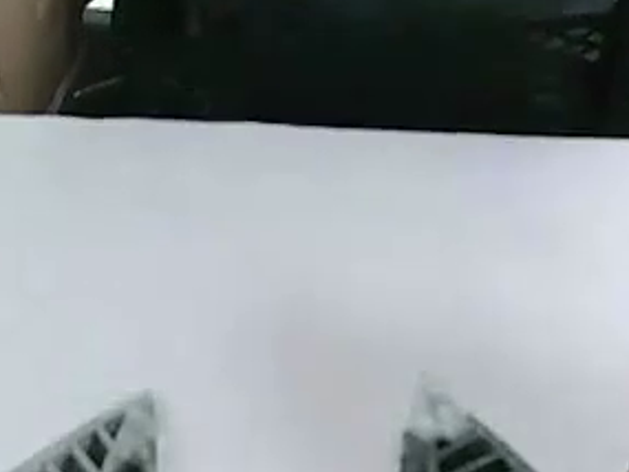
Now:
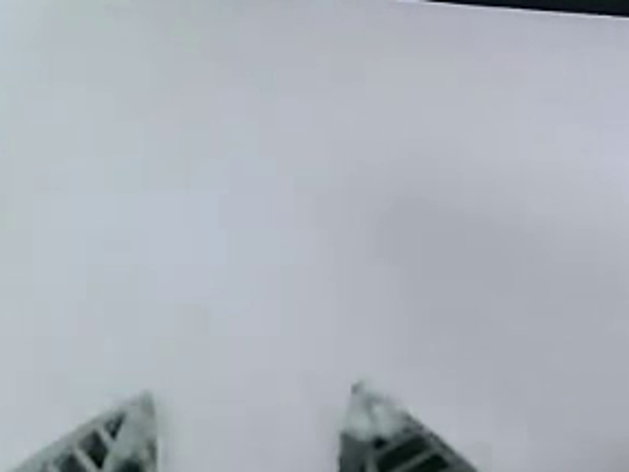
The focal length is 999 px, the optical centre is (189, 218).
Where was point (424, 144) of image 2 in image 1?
[317, 268]
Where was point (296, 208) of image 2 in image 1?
[206, 336]
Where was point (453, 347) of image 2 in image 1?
[348, 461]
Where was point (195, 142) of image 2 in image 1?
[111, 276]
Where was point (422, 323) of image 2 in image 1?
[320, 440]
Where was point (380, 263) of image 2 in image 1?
[282, 385]
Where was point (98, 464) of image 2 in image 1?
on the gripper
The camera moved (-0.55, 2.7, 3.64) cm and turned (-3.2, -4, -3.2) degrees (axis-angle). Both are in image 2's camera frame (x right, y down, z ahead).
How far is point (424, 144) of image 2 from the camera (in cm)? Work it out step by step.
Same point in image 1: (317, 268)
Lens distortion: small
Without the rotation = (317, 268) rotated by (3.2, 4, 3.2) degrees = (387, 222)
Parallax in y = 222 − 144 = 78 px
Pixels from centre = 222 − 218 = 4 px
Depth = (focal length × move down − pixels from centre × move ahead) / parallax = (999 × 2.7 − 4 × 3.64) / 78 = (2697.3 − 14.56) / 78 = 2682.74 / 78 = 34.4 cm
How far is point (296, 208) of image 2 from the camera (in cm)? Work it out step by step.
Same point in image 1: (206, 336)
Lens distortion: small
Without the rotation = (206, 336) rotated by (3.2, 4, 3.2) degrees = (271, 283)
Parallax in y = 283 − 208 = 75 px
Pixels from centre = 283 − 218 = 65 px
Depth = (focal length × move down − pixels from centre × move ahead) / parallax = (999 × 2.7 − 65 × 3.64) / 75 = (2697.3 − 236.6) / 75 = 2460.7 / 75 = 32.8 cm
